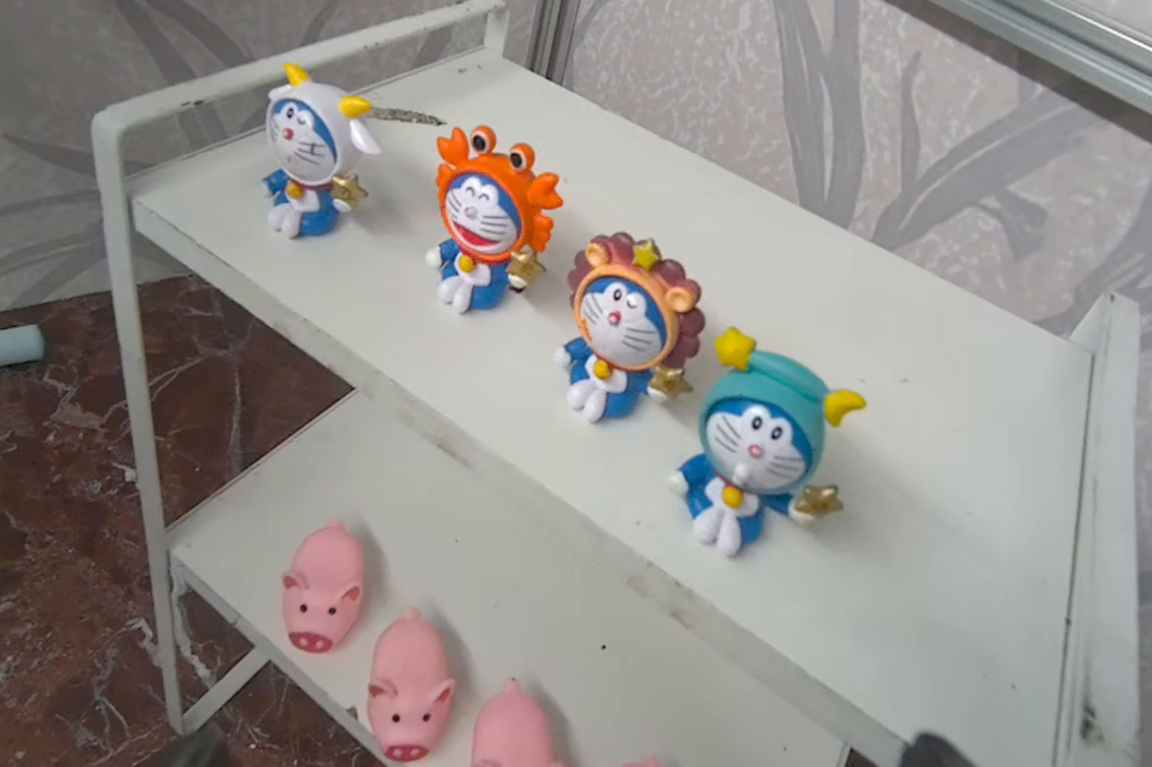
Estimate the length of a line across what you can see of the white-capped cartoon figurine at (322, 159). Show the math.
True size ≈ 4.4 cm
Edges: (320, 233), (325, 85)
Size in the image = √((325 − 320)² + (233 − 85)²) = 148 px
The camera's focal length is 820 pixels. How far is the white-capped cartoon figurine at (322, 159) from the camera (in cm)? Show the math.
Depth = focal length × true size ÷ size in the image = 820 × 4.4 ÷ 148 = 24.4 cm
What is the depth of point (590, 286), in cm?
21.1
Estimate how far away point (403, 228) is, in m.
0.271
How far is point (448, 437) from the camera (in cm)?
21.4
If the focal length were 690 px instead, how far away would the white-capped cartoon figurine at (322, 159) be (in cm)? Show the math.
Depth = focal length × true size ÷ size in the image = 690 × 4.4 ÷ 148 = 20.5 cm
